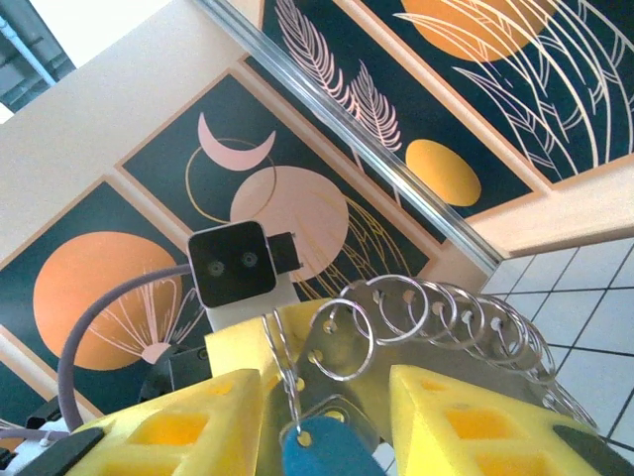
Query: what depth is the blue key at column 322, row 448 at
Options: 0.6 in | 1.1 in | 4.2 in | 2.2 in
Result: 4.2 in
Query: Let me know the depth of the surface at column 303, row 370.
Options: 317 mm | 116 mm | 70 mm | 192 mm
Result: 116 mm
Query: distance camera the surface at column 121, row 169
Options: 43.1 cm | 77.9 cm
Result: 77.9 cm
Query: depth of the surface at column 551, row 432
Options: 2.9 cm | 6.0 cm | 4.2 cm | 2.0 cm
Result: 6.0 cm
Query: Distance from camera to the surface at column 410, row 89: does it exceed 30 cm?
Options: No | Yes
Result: Yes
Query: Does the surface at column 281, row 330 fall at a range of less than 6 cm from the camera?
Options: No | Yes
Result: No
